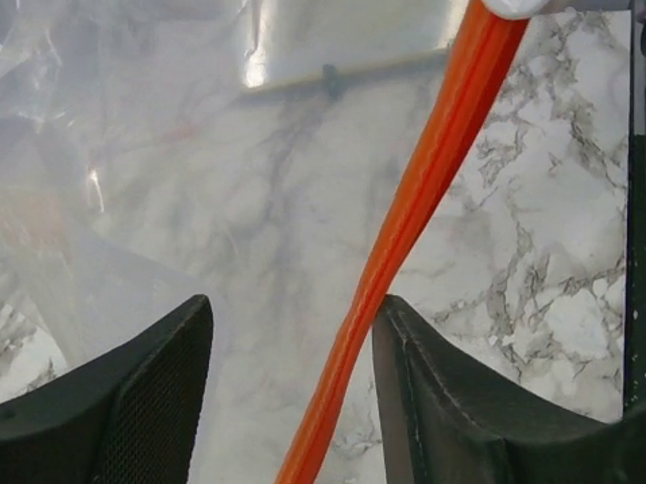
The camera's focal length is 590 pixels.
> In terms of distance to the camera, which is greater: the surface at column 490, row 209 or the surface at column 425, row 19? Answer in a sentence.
The surface at column 425, row 19 is further.
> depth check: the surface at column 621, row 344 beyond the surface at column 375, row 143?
nope
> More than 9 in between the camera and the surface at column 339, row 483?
yep
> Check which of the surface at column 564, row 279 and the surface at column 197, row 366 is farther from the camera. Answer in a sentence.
The surface at column 564, row 279 sits farther back.
